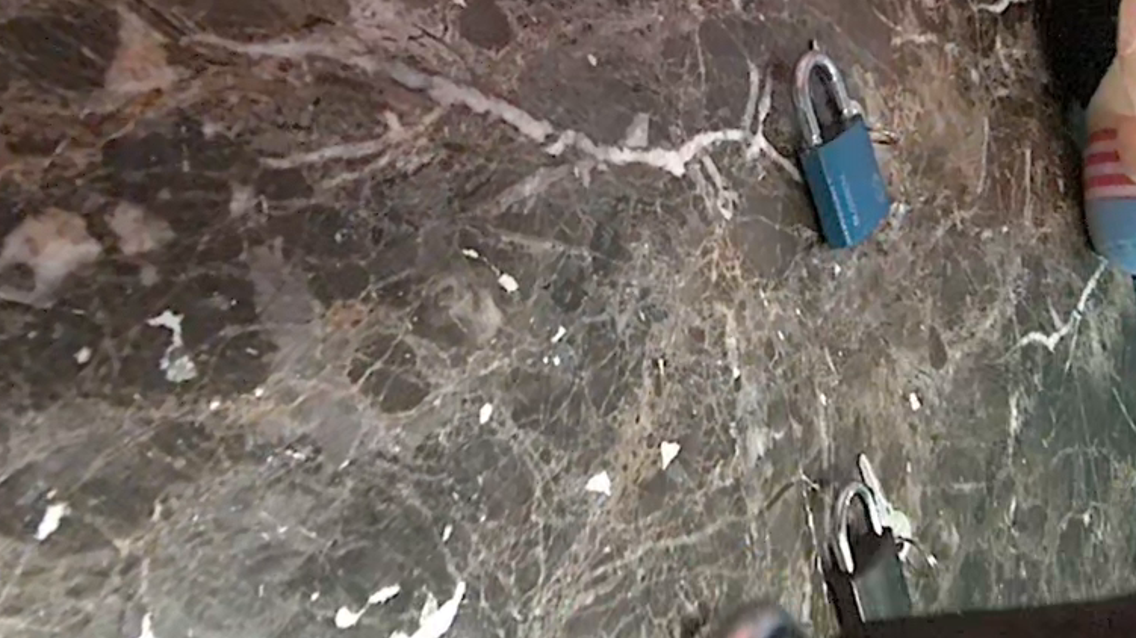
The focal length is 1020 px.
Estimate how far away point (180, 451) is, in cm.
18.0
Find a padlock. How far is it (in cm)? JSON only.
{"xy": [837, 151], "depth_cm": 35.1}
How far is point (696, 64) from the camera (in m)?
0.32
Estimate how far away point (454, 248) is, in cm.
23.3
